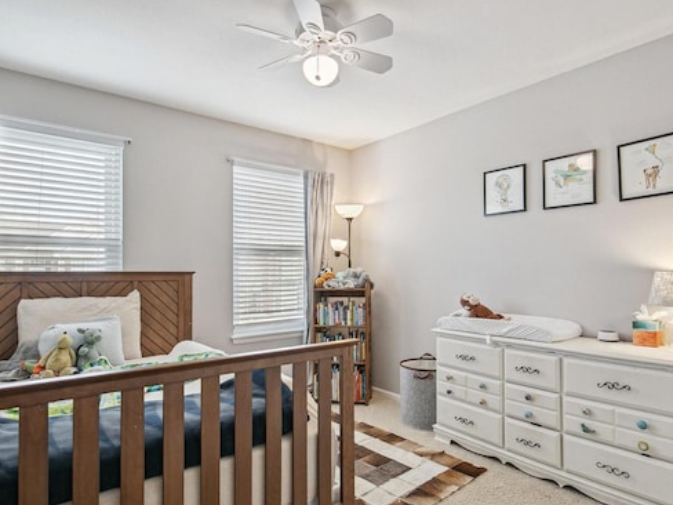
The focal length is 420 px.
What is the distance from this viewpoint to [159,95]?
3360mm

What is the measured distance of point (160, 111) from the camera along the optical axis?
3558 millimetres

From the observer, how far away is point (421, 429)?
3.18m

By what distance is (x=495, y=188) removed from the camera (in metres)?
3.23

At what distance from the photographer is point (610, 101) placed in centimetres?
258

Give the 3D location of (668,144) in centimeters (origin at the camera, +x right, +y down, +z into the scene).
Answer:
(188, -61, 230)

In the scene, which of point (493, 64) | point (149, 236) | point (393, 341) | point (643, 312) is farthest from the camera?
point (393, 341)

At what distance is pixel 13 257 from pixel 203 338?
141cm

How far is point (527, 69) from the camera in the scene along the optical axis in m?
2.78

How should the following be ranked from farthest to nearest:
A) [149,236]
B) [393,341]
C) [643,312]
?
1. [393,341]
2. [149,236]
3. [643,312]

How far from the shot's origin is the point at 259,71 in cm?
292

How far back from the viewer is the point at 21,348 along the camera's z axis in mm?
2592

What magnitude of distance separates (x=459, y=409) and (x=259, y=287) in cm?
210

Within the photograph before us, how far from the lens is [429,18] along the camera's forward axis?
7.36ft

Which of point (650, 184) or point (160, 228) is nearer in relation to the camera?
point (650, 184)

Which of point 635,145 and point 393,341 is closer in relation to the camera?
point 635,145

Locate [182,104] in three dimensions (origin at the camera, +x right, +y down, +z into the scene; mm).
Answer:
(-1213, -1177, 3514)

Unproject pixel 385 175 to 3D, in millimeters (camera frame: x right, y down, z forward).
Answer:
(502, -766, 4266)

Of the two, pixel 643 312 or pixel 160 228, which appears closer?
pixel 643 312

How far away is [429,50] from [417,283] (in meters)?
2.00

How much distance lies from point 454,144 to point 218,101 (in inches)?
76.6

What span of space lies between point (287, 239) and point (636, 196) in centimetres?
289

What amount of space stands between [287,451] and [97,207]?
8.21 ft
